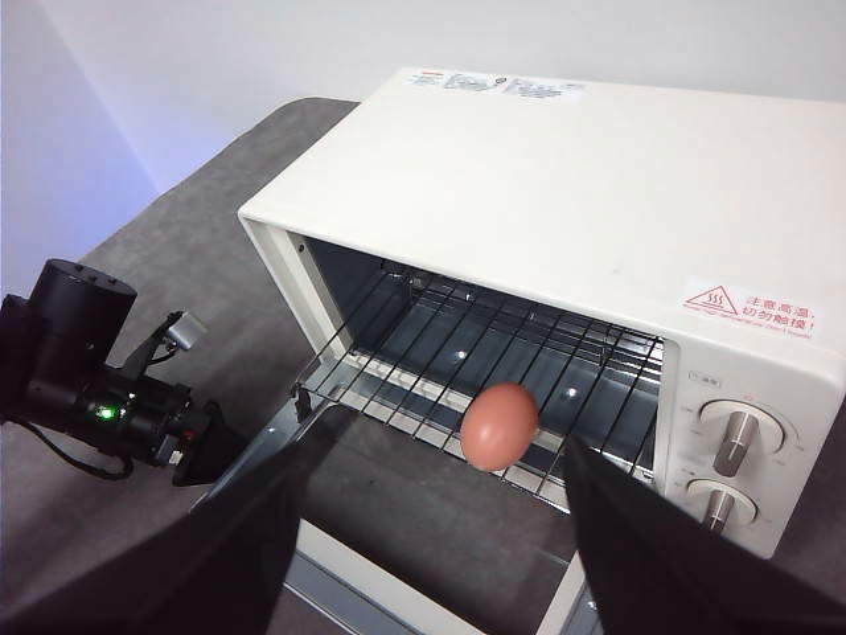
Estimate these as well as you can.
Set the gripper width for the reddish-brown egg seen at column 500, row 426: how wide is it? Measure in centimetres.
Best guess: 4.4 cm.
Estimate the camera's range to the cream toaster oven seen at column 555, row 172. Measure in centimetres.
Its depth is about 35.9 cm.
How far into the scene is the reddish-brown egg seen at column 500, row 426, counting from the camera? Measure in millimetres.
It's roughly 375 mm from the lens.
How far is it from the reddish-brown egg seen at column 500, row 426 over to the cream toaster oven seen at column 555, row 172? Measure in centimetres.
~16.0 cm
